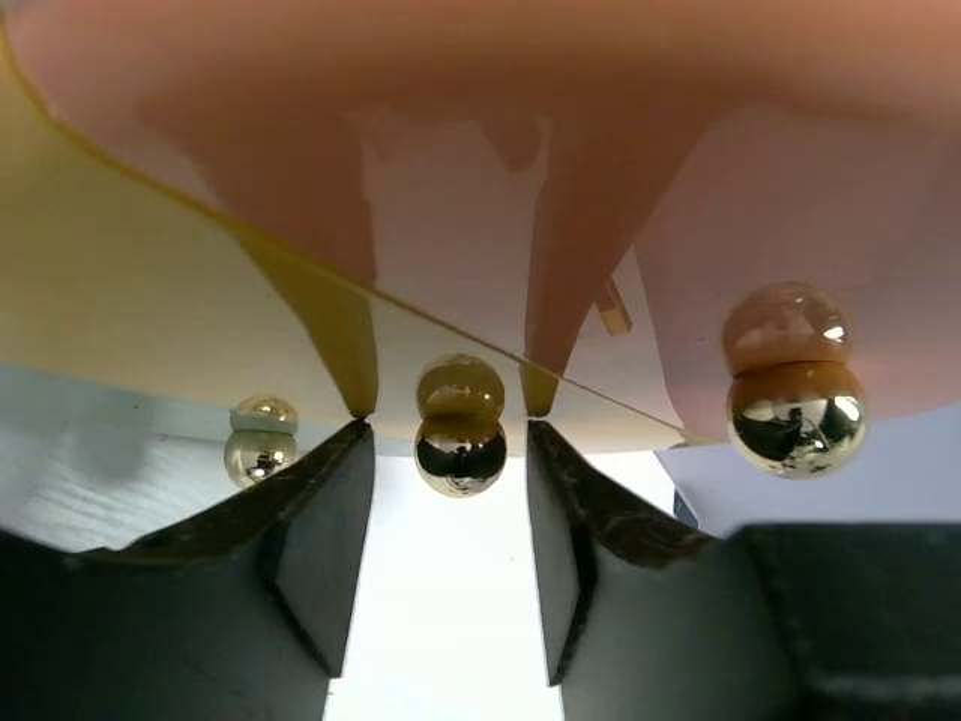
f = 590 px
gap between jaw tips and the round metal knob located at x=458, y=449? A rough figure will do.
1 cm

